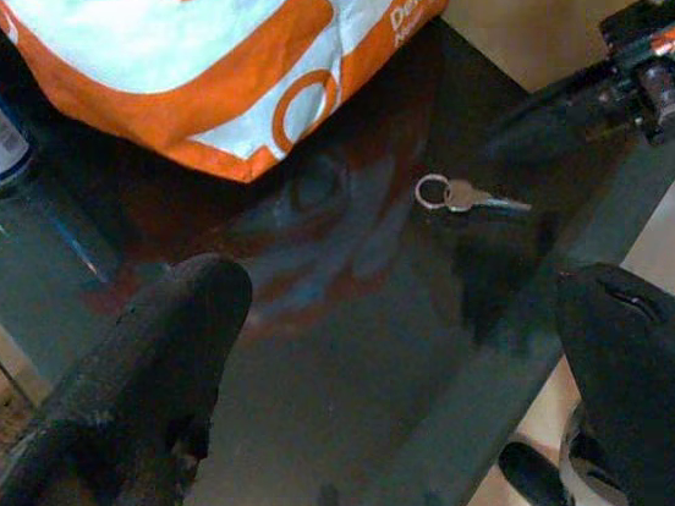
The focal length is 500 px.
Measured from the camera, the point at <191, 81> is 27 centimetres away.
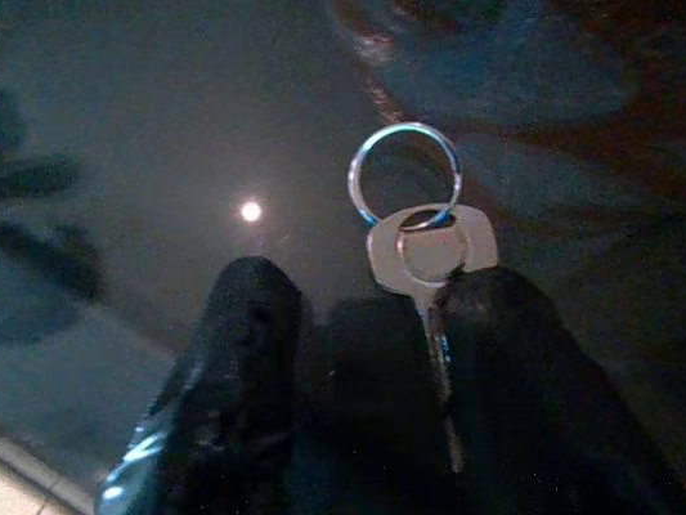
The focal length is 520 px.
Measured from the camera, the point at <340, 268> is 11 centimetres away.
